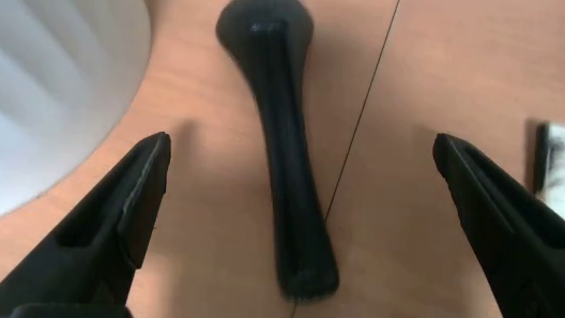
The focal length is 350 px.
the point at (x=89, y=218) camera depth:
8.4 cm
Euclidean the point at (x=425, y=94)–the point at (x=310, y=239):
9.4 cm
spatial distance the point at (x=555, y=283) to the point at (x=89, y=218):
10.2 cm
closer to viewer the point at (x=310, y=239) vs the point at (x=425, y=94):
The point at (x=310, y=239)
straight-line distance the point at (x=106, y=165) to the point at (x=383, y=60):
14.5 cm
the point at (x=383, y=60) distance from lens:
17.8 cm
